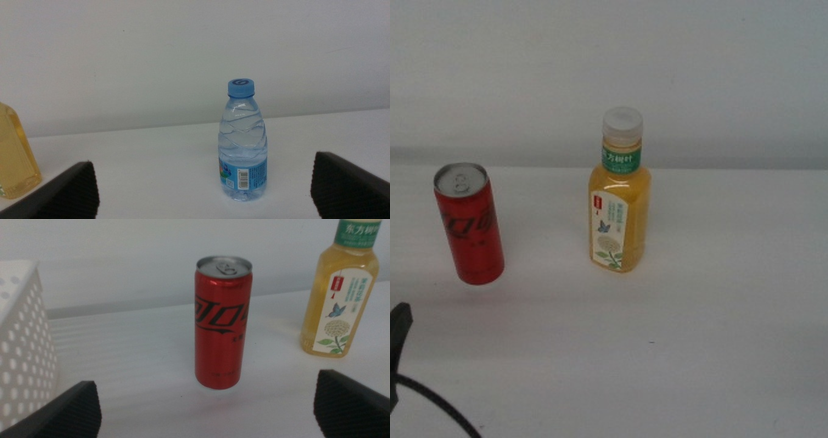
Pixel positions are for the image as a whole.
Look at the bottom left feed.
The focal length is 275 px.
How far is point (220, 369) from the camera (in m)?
0.306
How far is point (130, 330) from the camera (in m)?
0.439
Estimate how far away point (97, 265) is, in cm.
48.9
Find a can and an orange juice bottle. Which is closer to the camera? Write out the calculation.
Can: pixel (221, 322), depth: about 27.0 cm
Orange juice bottle: pixel (339, 291), depth: about 31.8 cm
Compare the depths: 27.0 < 31.8
Closer: can
